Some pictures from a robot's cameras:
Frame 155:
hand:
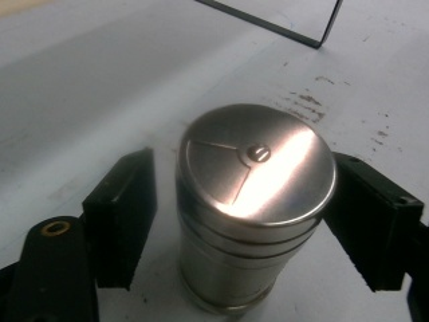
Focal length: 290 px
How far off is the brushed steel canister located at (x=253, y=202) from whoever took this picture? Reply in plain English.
0.056 metres.
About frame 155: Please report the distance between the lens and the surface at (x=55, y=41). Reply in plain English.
The camera is 0.240 metres from the surface at (x=55, y=41).
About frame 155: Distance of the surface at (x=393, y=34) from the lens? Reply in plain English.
0.302 metres or so.
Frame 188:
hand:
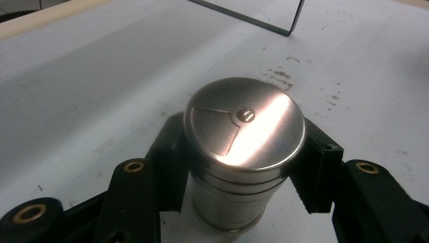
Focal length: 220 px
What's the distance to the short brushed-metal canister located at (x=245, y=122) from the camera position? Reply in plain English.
Its depth is about 0.063 metres.
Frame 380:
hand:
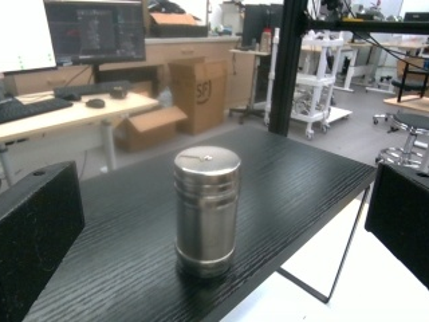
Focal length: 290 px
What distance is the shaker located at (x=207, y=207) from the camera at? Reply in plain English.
Approximately 0.168 metres.
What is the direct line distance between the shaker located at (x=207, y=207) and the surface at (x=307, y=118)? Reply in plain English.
Close to 2.779 metres.
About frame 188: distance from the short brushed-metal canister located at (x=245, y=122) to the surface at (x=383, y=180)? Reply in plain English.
About 0.039 metres apart.
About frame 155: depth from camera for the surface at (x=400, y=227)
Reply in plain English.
That's 0.068 metres.
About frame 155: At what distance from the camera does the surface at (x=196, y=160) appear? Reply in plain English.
It's roughly 0.062 metres from the lens.
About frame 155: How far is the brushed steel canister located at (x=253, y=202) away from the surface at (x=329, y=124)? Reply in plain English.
Estimated: 0.167 metres.
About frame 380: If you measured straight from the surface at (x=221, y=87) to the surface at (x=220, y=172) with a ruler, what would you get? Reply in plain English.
My estimate is 2.814 metres.
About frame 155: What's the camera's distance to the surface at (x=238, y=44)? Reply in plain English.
0.261 metres, roughly.
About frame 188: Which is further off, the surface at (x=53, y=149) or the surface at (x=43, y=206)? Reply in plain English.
The surface at (x=53, y=149) is deeper.
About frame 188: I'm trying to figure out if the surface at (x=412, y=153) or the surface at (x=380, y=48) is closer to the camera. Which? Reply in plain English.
Should be the surface at (x=412, y=153).
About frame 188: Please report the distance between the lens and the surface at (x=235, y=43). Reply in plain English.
Approximately 0.257 metres.
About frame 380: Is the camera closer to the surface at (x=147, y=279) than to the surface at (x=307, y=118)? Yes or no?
yes
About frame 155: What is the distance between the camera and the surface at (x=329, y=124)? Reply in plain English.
The surface at (x=329, y=124) sits about 0.203 metres away.
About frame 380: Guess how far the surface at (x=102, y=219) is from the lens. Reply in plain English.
Its depth is about 0.240 metres.
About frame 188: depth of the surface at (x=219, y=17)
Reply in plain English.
Depth: 0.296 metres.
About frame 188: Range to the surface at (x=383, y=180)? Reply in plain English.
0.057 metres from the camera.
